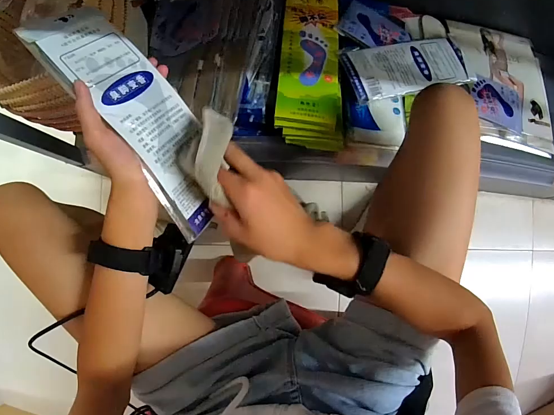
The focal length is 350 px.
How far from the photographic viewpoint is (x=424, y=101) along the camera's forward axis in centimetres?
38.4

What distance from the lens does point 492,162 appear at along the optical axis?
0.59 meters

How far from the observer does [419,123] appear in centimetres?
39.1

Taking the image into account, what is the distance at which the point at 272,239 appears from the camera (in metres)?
0.29

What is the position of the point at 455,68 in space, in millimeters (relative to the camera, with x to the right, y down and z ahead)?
(344, -267, 560)

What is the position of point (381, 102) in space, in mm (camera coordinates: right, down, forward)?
(177, -176, 547)

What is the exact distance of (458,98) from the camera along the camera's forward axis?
1.174 ft

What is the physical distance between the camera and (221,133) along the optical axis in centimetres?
31.2

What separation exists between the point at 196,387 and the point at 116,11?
51.1 centimetres

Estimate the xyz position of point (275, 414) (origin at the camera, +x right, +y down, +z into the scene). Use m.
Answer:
(0.004, 0.193, 0.285)

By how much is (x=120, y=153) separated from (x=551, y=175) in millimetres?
821

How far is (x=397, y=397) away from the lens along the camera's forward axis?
0.34 m

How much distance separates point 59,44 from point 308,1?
45.3 centimetres

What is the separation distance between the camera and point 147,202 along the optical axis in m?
0.30

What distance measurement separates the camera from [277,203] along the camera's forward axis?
0.959 feet

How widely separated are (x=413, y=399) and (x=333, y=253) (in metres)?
0.22
